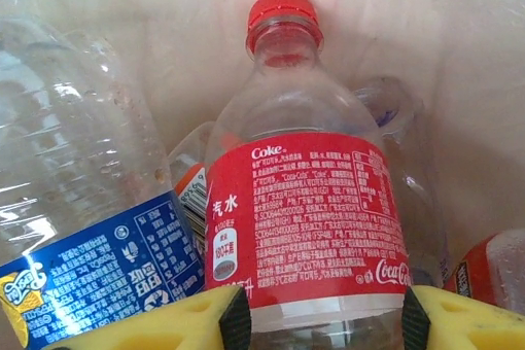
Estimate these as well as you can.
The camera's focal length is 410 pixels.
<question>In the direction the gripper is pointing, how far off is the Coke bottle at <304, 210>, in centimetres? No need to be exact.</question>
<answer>About 2 centimetres.</answer>
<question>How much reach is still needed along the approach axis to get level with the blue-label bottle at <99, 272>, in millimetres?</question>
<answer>Roughly 15 millimetres ahead of the tips.</answer>
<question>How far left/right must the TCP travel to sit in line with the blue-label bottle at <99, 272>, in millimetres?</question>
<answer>62 millimetres to the left.</answer>
